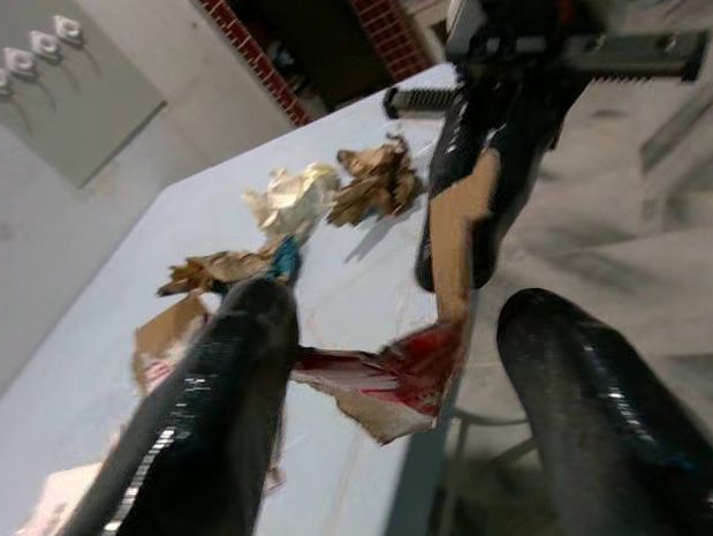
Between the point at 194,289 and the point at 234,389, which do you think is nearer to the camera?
the point at 234,389

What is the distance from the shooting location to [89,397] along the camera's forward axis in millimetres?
534

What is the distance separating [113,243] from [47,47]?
38.1 centimetres

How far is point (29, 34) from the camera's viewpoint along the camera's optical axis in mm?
852

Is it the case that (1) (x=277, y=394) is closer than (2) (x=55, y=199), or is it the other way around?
(1) (x=277, y=394)

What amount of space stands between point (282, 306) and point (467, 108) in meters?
0.116

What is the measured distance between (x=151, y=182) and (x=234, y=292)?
98.9 centimetres

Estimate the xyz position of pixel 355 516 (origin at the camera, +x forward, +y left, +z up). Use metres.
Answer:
(0.241, 0.000, -0.130)

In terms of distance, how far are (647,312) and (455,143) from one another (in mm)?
961

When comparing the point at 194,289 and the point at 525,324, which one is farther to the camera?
the point at 194,289

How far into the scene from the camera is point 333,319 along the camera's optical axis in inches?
14.00

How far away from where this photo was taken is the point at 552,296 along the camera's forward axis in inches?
3.47

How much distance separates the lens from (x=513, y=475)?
34.84 inches

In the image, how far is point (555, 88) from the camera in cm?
15.0

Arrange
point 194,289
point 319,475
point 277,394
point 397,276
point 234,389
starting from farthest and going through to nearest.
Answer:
point 194,289, point 397,276, point 319,475, point 277,394, point 234,389

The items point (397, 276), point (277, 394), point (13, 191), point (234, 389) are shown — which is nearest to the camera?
point (234, 389)

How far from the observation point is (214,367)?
67 mm

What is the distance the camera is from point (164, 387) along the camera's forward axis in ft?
0.212

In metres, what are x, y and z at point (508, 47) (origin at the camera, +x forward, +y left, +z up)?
(0.153, -0.051, 0.074)

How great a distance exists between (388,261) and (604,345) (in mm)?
298

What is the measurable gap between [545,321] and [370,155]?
344 mm

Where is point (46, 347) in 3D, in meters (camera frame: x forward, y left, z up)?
(0.803, 0.536, -0.138)

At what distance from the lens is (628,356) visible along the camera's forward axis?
0.067 metres
